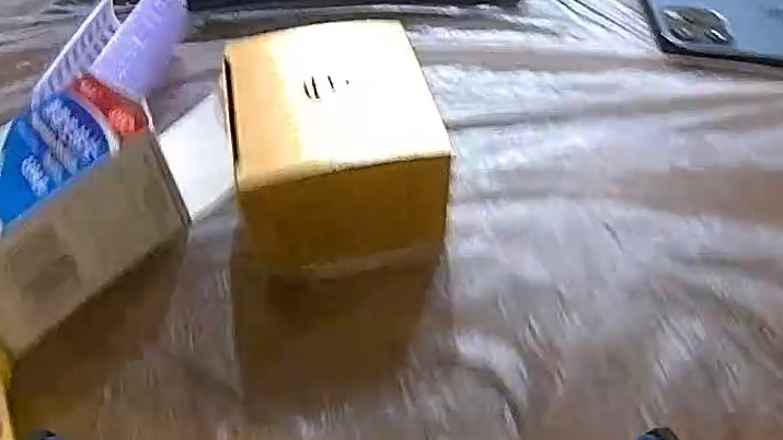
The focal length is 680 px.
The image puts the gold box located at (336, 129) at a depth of 176 mm.
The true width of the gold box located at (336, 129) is 56 mm.
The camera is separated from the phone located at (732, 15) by 265 mm.
